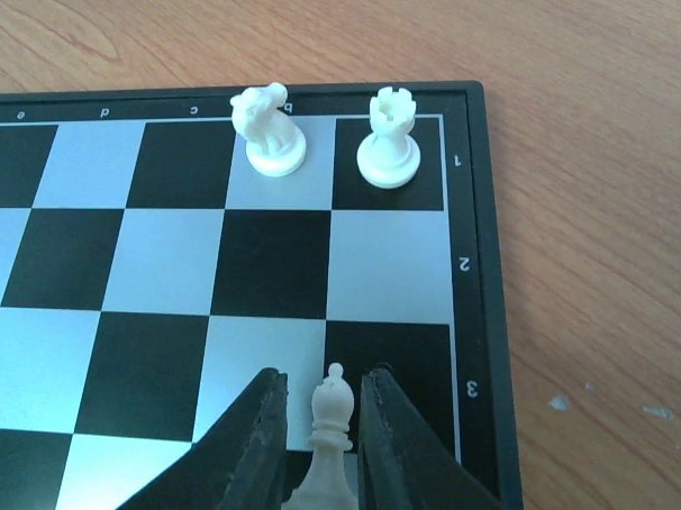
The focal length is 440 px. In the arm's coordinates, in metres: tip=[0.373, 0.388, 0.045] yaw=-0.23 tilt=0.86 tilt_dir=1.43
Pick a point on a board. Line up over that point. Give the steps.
Board: pixel (143, 271)
Spot straight below the gripper: (329, 397)
Gap right in the picture: about -0.054 m
Gap up in the picture: about 0.034 m
Picture right, in the arm's axes = (cos(yaw), sin(yaw)) = (cos(-0.23), sin(-0.23)) = (0.974, -0.228)
Picture up, in the arm's axes = (-sin(yaw), cos(yaw)) = (0.228, 0.974)
Move = gap right * picture right + gap up * picture up = -0.054 * (0.974, -0.228) + 0.034 * (0.228, 0.974) = (-0.045, 0.045) m
New position = tip + move = (0.373, 0.388) + (-0.045, 0.045) = (0.328, 0.433) m
Distance to move = sqrt((-0.045)^2 + 0.045^2) = 0.064 m
Lined up before the move (within 0.02 m)? 0.064 >= 0.02, so no
